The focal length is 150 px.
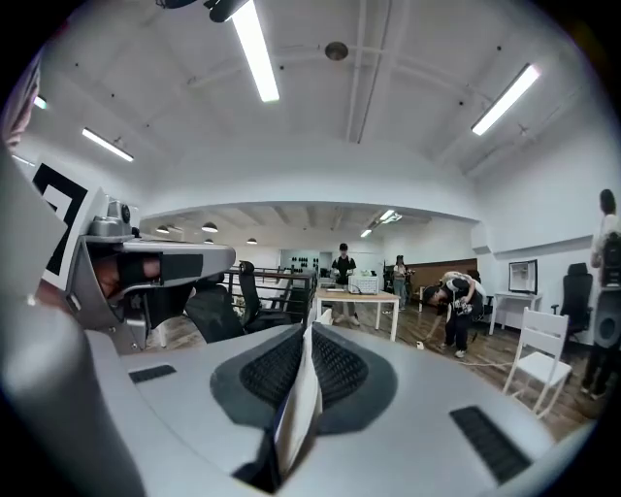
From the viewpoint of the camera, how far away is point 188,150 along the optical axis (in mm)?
2280

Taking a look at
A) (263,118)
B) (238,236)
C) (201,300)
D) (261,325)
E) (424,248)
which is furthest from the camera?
(238,236)

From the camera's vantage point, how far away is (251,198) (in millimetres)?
2091

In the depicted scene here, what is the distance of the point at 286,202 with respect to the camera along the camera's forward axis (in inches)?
82.67

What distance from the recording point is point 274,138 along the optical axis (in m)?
2.153

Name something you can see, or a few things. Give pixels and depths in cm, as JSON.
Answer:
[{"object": "table", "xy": [349, 297], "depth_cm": 183.7}]

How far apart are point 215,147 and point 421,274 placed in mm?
6246

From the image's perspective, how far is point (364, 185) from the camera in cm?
200.1

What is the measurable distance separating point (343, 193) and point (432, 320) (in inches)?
124.46

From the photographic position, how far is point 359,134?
6.240 feet

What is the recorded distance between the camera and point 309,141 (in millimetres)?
2111

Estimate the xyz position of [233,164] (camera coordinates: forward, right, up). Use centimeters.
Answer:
(216.8, -135.9, 149.4)

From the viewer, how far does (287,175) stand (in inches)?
82.04

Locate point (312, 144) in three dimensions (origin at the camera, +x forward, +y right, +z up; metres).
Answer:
(2.103, 0.035, 1.747)

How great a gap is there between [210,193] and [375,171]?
9.123 ft

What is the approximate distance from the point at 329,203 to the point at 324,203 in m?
0.072

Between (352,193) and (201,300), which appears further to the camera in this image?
(352,193)

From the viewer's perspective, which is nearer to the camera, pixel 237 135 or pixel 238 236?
pixel 237 135
